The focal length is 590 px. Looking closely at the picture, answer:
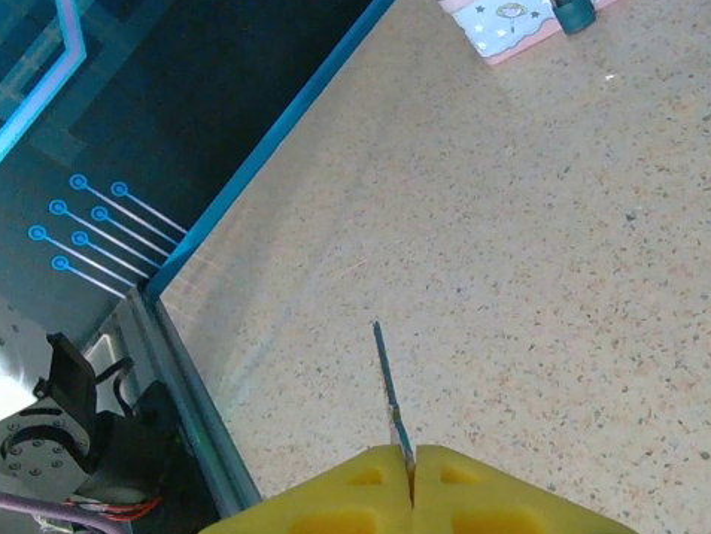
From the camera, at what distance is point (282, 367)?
46.4cm

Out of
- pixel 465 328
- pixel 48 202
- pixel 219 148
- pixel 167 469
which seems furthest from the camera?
pixel 219 148

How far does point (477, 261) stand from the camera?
381 millimetres

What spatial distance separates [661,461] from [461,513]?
0.721 feet

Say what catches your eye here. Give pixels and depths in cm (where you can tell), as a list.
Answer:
- key (389, 390)
- padlock (573, 6): 41.8 cm

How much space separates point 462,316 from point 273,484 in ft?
0.568

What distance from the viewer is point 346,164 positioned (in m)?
0.563

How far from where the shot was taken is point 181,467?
465mm

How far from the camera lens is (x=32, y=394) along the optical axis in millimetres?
386

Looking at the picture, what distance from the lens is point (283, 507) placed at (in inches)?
2.86

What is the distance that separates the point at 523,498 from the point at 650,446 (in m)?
0.218

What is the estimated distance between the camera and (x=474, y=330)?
1.160 feet

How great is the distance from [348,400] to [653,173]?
0.239 metres

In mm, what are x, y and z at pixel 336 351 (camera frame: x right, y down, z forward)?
(-13, 61, 430)

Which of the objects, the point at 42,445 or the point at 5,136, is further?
the point at 5,136

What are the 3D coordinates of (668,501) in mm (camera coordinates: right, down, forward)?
(132, 99, 235)

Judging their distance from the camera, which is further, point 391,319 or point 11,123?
point 11,123

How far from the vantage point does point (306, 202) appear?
57.7 centimetres
